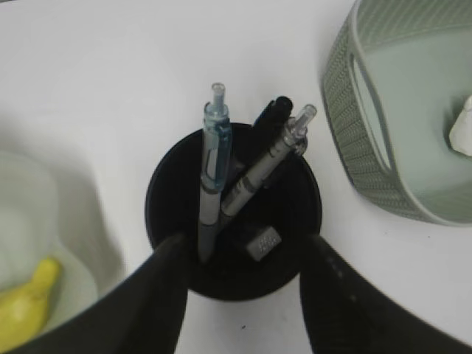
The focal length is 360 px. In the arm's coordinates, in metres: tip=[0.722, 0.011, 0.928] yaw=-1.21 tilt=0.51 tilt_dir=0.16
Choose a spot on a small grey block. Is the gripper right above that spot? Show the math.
Small grey block: at (262, 243)
Spot straight below the gripper: (225, 246)
Error right in the picture ≈ 0.017 m
Error up in the picture ≈ 0.003 m
Picture right, in the arm's axes = (cos(yaw), sin(yaw)) = (cos(-1.21), sin(-1.21)) = (0.353, -0.936)
Picture up, in the arm's axes = (-sin(yaw), cos(yaw)) = (0.936, 0.353)
Move = error right × picture right + error up × picture up = 0.017 × (0.353, -0.936) + 0.003 × (0.936, 0.353) = (0.009, -0.015) m
Goal = tip + move = (0.722, 0.011) + (0.009, -0.015) = (0.731, -0.004) m
Length of the move = √(0.009² + (-0.015)²) = 0.017 m
Lined up (within 0.02 m)? 0.017 < 0.02, so yes
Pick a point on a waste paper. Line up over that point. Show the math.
Waste paper: at (463, 127)
Spot straight below the gripper: (225, 246)
Error right in the picture ≈ 0.185 m
Error up in the picture ≈ 0.085 m
Picture right, in the arm's axes = (cos(yaw), sin(yaw)) = (cos(-1.21), sin(-1.21)) = (0.353, -0.936)
Picture up, in the arm's axes = (-sin(yaw), cos(yaw)) = (0.936, 0.353)
Move = error right × picture right + error up × picture up = 0.185 × (0.353, -0.936) + 0.085 × (0.936, 0.353) = (0.145, -0.143) m
Goal = tip + move = (0.722, 0.011) + (0.145, -0.143) = (0.867, -0.132) m
Length of the move = √(0.145² + (-0.143)²) = 0.204 m
Lined up to begin with (within 0.02 m)? 0.204 ≥ 0.02, so no
